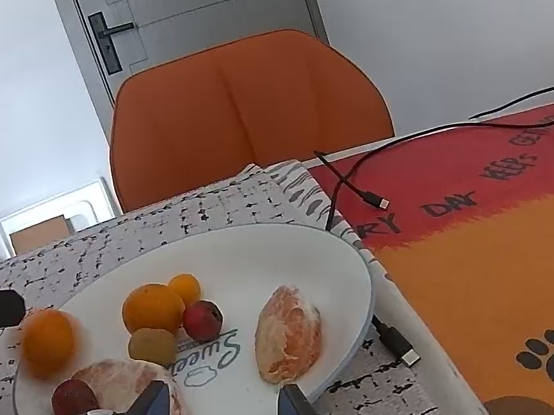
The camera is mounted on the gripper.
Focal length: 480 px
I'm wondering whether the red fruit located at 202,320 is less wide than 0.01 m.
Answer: no
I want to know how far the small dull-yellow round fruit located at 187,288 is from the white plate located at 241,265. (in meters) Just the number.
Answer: 0.044
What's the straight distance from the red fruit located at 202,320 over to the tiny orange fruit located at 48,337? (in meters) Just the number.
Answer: 0.090
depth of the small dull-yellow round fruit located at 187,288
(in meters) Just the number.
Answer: 0.302
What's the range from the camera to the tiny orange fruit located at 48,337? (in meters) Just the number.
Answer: 0.258
